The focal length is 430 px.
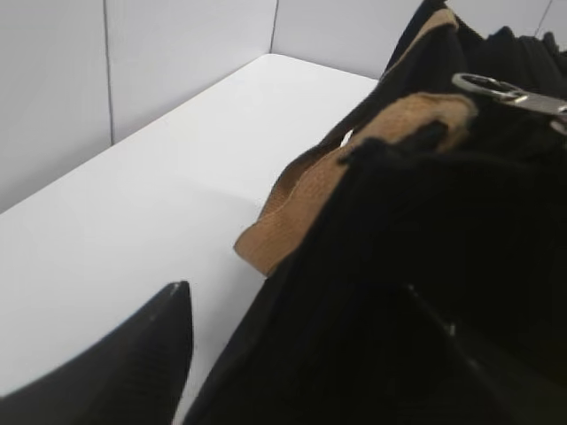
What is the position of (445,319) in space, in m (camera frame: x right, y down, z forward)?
(0.034, 0.026, 0.095)

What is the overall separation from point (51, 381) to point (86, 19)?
0.45 m

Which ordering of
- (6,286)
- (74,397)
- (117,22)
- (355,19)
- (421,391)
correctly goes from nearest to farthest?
(74,397), (421,391), (6,286), (117,22), (355,19)

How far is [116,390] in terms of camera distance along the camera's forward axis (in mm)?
72

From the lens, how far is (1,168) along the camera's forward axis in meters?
0.40

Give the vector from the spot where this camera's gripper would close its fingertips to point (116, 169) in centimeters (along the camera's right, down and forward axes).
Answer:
(-18.2, -6.5, 34.2)

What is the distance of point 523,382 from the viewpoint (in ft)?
0.24

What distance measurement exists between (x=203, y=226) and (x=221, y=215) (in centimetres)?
2.5

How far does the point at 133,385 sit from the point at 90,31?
45.3cm

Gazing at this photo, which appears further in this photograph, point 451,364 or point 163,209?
point 163,209

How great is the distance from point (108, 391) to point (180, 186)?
396 mm

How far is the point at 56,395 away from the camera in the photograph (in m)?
0.07

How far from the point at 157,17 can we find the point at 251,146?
0.630 ft

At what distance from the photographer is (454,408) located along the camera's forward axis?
8.1cm

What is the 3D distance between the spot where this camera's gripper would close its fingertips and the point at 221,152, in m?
0.43

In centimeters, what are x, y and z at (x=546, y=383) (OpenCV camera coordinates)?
(4.4, 3.1, 7.3)

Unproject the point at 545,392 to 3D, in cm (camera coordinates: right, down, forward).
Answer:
(4.1, 3.1, 7.0)

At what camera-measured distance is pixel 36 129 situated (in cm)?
42.4

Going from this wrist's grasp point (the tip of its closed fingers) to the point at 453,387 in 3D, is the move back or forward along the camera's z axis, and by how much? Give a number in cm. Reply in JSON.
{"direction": "back", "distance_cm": 3.8}

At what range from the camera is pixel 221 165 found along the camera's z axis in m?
0.50

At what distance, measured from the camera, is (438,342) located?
0.293 feet

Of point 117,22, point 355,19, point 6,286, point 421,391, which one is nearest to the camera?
point 421,391

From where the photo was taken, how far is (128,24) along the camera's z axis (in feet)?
1.61

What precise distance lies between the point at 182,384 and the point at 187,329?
0.044 ft

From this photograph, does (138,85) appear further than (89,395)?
Yes

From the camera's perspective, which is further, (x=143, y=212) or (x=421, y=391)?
(x=143, y=212)

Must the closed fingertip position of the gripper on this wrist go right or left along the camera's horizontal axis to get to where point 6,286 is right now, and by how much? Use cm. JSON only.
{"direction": "left", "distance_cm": 20.4}
